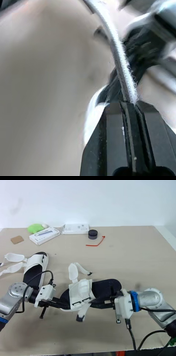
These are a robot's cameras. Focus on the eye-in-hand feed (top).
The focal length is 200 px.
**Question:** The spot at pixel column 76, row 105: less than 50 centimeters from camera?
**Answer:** Yes.

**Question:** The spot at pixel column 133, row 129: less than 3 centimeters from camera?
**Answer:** No.

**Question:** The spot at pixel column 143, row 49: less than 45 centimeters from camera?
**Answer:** Yes.

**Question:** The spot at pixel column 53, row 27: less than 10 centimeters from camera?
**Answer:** No.

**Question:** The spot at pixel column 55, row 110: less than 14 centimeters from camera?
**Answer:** No.

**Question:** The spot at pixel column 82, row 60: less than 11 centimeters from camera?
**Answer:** No.

